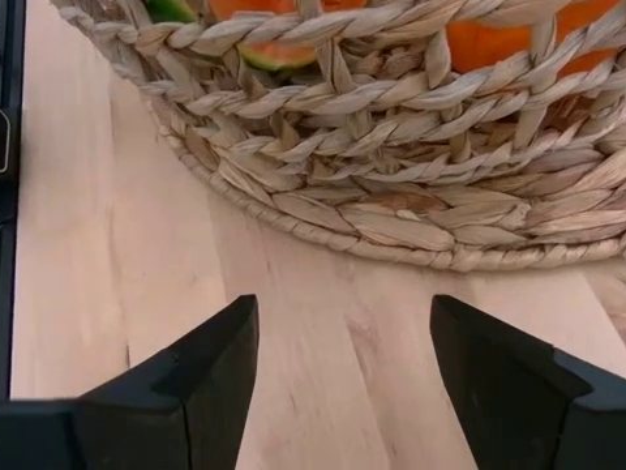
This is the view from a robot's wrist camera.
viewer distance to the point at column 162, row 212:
8 inches
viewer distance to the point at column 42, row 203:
9 inches
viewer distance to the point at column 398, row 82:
4 inches
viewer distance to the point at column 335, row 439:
6 inches
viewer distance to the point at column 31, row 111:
10 inches
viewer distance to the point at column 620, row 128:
7 inches
